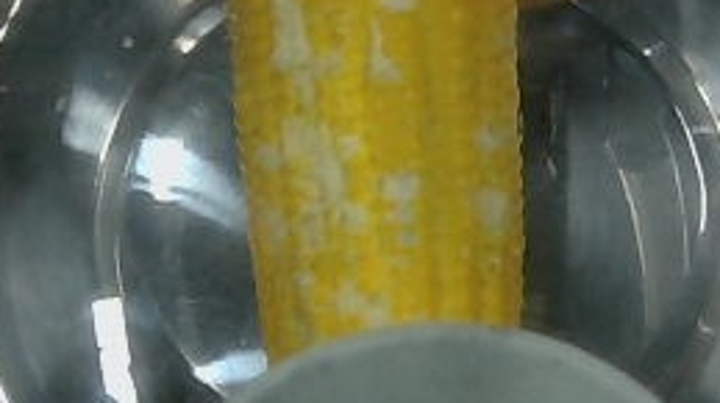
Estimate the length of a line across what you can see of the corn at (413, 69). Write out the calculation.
Actual span ≈ 4.7 cm
Edges: (236, 84), (513, 61)
Apparent span = sqrt((513 - 236)^2 + (84 - 61)^2) = 278 px
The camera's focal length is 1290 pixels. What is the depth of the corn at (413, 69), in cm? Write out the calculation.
Distance from the camera = focal length * actual span / apparent span = 1290 * 4.7 / 278 = 21.8 cm
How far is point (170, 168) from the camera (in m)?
0.276
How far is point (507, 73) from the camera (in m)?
0.219
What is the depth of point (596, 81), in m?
0.268
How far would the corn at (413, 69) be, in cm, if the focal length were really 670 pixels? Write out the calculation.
Distance from the camera = focal length * actual span / apparent span = 670 * 4.7 / 278 = 11.3 cm
